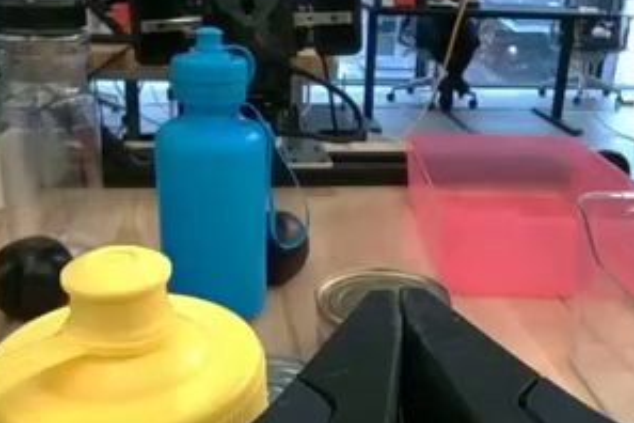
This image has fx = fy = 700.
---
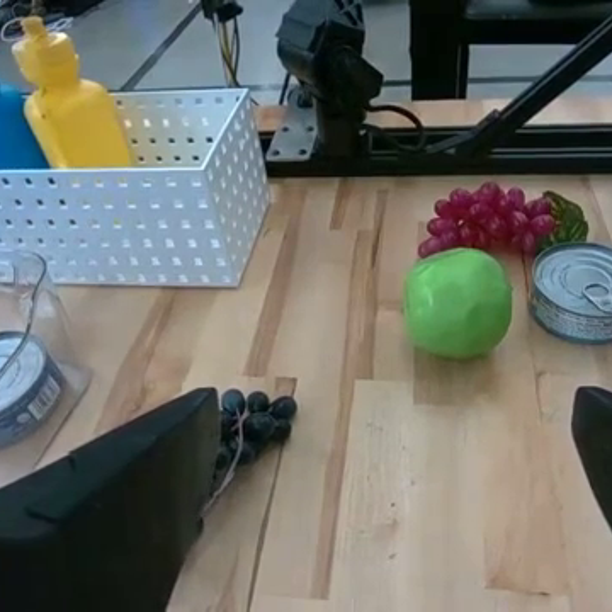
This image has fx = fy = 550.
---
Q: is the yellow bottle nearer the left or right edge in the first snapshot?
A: left
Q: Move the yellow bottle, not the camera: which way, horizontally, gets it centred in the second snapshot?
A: right
